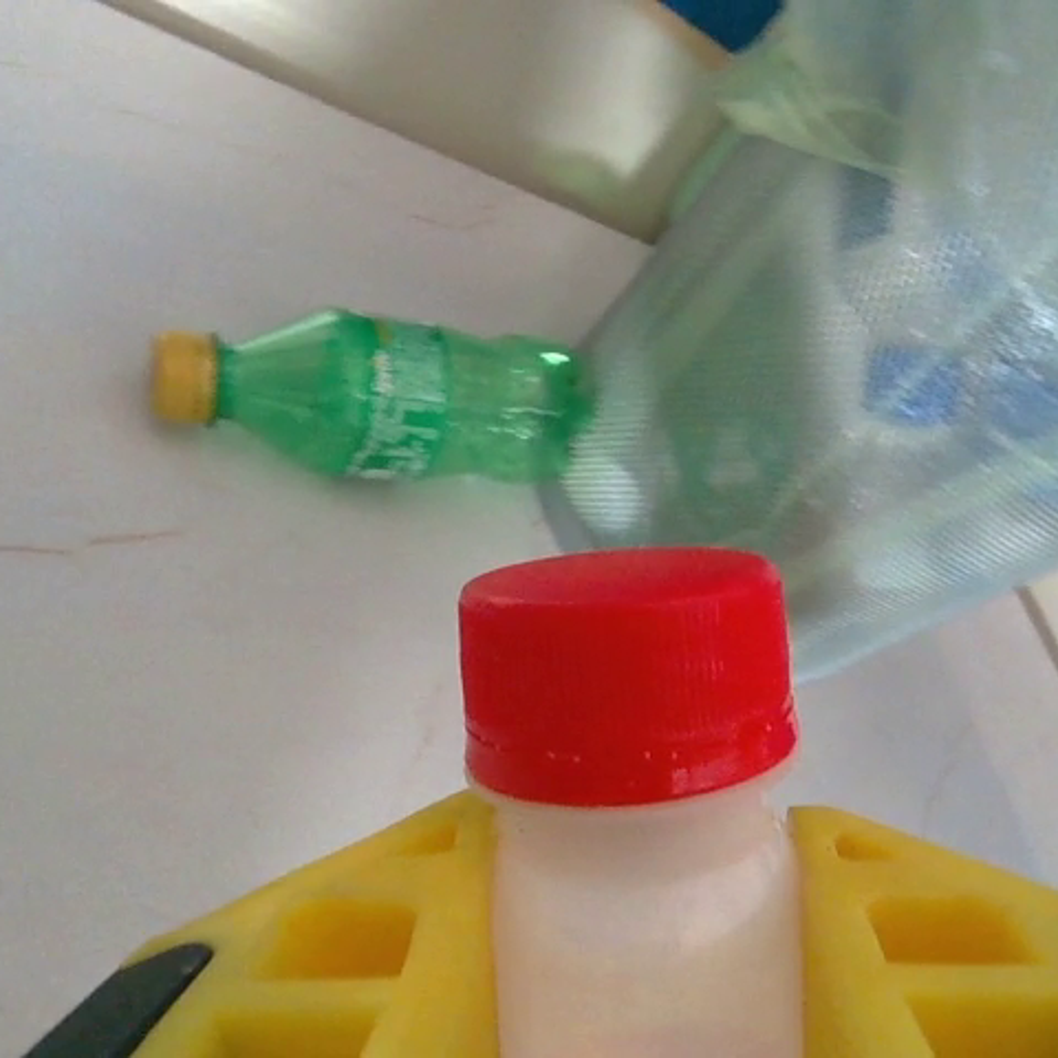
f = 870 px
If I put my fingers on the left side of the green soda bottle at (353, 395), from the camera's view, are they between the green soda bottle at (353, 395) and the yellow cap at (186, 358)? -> yes
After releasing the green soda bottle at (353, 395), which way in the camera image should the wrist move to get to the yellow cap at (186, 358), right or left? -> left
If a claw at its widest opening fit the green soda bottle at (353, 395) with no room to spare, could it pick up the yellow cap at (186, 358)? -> yes
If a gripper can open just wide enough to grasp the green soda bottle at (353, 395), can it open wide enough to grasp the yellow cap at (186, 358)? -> yes
